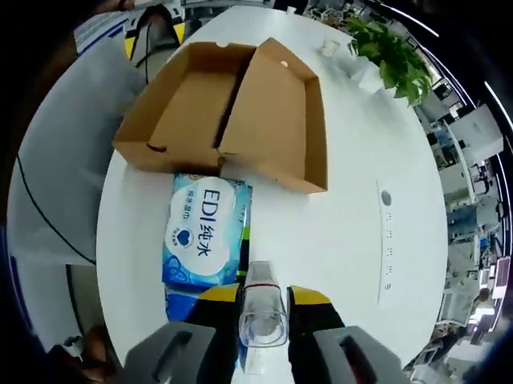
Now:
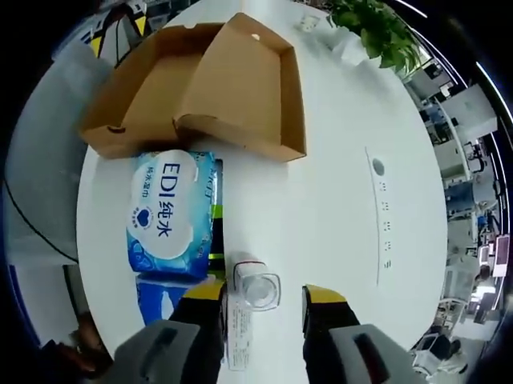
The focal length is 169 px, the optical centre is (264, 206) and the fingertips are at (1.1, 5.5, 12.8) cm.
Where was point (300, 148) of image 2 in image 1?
[323, 185]
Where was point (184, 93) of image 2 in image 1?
[224, 124]
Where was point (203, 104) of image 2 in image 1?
[242, 137]
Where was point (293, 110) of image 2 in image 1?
[318, 147]
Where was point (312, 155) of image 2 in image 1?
[331, 187]
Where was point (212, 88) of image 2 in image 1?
[249, 120]
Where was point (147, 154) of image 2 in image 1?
[184, 175]
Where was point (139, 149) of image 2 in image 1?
[175, 168]
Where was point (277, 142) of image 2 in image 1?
[302, 176]
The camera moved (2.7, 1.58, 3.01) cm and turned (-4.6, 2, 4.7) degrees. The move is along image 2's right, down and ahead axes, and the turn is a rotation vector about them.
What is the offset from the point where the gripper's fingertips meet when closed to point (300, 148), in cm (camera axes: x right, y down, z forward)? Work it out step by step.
Same point in image 1: (323, 185)
Lens distortion: too large to triangulate
Depth ≈ 20.8 cm
Right of the camera ≈ 4.8 cm
Down from the camera ≈ -7.6 cm
From the fingertips = (right, down, depth) − fingertips = (4.8, -7.6, 20.8) − (1.1, 5.5, 12.8) = (3.7, -13.1, 8.0) cm
Is that point where the fingertips would close? no
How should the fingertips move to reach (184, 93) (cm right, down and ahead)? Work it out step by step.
Same point in image 1: (224, 124)
Lens distortion: too large to triangulate
Depth ≈ 13.5 cm
Right of the camera ≈ -8.4 cm
Down from the camera ≈ -12.1 cm
From the fingertips = (right, down, depth) − fingertips = (-8.4, -12.1, 13.5) − (1.1, 5.5, 12.8) = (-9.5, -17.6, 0.7) cm
Is that point where the fingertips would close? no
